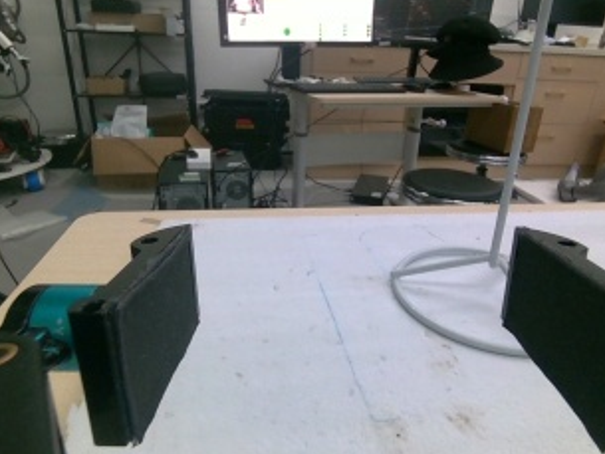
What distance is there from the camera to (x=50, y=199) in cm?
230.0

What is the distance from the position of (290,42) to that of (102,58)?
1.872 m

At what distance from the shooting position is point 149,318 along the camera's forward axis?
0.076 m

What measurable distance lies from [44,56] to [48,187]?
92.0cm

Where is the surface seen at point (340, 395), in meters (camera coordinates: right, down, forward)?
(0.019, 0.085, 0.215)

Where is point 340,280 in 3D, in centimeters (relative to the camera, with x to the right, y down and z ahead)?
(2.8, 4.0, 32.4)

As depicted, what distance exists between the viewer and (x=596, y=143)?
114.05 inches

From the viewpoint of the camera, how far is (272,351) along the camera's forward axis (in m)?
0.246

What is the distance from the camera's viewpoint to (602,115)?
281.0cm

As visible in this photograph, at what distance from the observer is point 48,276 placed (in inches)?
13.19

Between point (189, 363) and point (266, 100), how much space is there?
2444 millimetres

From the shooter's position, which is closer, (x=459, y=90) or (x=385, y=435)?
(x=385, y=435)

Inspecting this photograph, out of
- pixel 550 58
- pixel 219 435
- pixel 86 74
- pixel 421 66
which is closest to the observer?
pixel 219 435

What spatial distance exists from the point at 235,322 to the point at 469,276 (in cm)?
18.3

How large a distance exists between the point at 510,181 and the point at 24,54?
10.693ft

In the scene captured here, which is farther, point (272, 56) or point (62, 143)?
point (272, 56)

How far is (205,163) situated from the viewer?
159.6 centimetres

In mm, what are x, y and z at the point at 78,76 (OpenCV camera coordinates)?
(-1487, -1000, 2880)

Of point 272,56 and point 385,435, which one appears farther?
point 272,56

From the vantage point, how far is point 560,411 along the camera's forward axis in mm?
207

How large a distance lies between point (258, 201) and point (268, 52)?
4.341 feet

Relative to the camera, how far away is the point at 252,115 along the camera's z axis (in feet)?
8.411

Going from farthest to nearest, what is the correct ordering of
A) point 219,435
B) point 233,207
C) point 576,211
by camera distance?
1. point 233,207
2. point 576,211
3. point 219,435
